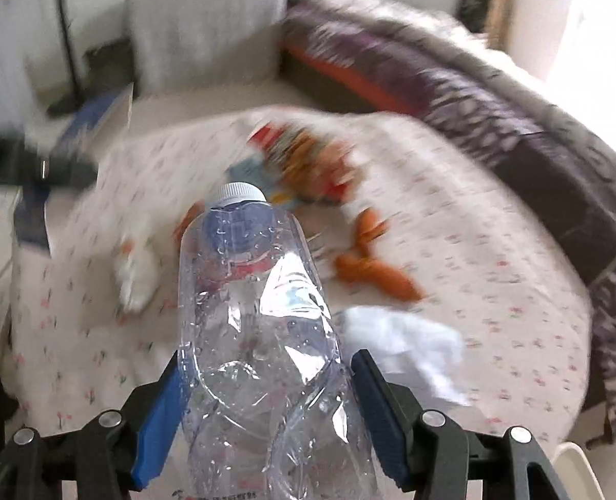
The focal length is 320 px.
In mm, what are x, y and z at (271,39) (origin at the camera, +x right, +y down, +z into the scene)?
(-132, -947, 1180)

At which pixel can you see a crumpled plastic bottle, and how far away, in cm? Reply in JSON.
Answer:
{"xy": [258, 350], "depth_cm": 10.0}

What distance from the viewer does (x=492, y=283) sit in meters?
0.306

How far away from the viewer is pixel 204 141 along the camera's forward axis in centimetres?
41.2

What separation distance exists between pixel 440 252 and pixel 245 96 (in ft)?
3.799

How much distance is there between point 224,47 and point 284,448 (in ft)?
4.723

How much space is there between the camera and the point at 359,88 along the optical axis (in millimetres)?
850

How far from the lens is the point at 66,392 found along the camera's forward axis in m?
0.171

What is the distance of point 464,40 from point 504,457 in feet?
6.733

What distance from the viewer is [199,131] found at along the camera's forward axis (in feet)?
1.413

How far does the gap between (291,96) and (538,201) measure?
1080mm

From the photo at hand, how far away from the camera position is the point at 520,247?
1.148ft

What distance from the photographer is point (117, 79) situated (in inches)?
39.66

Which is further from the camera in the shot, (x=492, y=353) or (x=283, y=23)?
(x=283, y=23)

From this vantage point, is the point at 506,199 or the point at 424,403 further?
the point at 506,199

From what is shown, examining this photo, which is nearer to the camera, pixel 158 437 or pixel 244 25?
pixel 158 437

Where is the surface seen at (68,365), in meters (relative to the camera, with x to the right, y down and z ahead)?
(-0.190, 0.089, 0.186)

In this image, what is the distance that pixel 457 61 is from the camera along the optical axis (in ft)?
2.276
